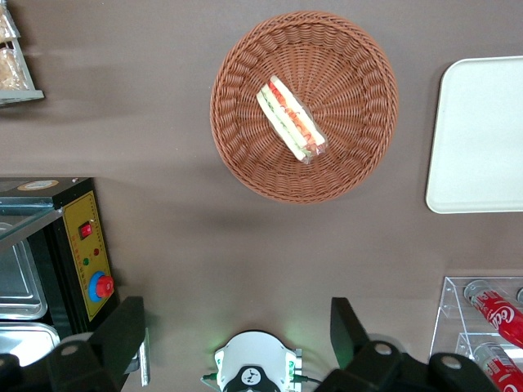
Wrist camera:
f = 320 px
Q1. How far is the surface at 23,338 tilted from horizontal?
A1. 2°

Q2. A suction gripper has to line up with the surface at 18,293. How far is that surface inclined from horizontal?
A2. 3°

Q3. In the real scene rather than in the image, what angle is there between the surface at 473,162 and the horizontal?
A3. 0°

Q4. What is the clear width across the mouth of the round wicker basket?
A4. 10.8 inches

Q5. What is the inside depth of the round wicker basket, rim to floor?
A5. 1.8 inches

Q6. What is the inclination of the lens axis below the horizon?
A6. 70°

